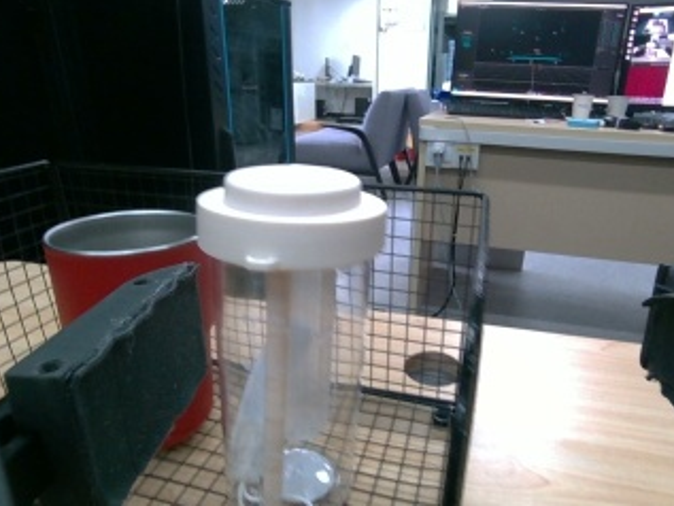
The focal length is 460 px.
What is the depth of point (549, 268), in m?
2.262
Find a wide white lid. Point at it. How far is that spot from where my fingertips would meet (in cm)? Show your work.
Where the fingertips would meet: at (420, 277), depth ≈ 11.2 cm
Wide white lid: at (290, 217), depth ≈ 18.0 cm
Forward = object depth − fingertip depth = 18.0 − 11.2 = 6.8 cm
Right of the fingertips ≈ -4.5 cm
Down from the fingertips ≈ -1.9 cm
Straight-line distance = √(forward² + right² + down²) = √(6.8² + (-4.5)² + (-1.9)²) = 8.4 cm
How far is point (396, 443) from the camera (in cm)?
30.4
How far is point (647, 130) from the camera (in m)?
1.441
